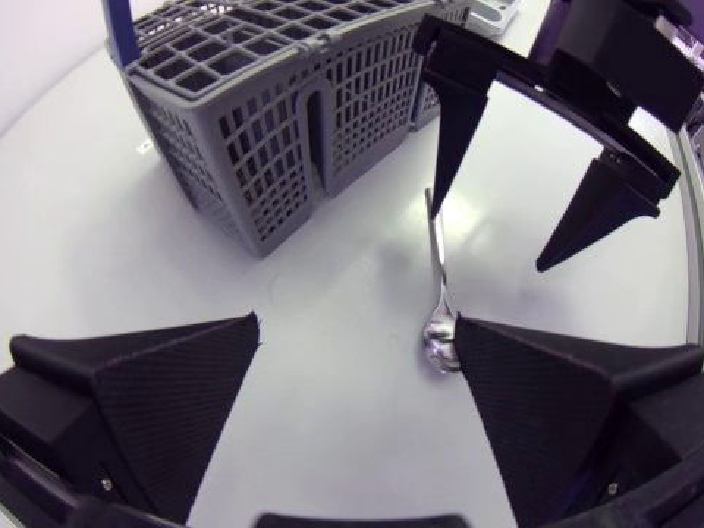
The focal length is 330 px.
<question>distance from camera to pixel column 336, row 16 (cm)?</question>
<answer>Maybe 12.8 centimetres.</answer>
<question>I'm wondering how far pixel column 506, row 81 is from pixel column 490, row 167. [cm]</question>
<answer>I get 12.3 centimetres.</answer>
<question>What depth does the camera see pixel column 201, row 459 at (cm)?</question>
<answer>6.9 centimetres from the camera.</answer>
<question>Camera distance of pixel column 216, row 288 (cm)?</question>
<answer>Roughly 19.0 centimetres from the viewpoint.</answer>
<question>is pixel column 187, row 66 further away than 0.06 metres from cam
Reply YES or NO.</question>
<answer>YES</answer>
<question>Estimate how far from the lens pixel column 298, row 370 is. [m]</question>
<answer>The camera is 0.171 metres from pixel column 298, row 370.</answer>
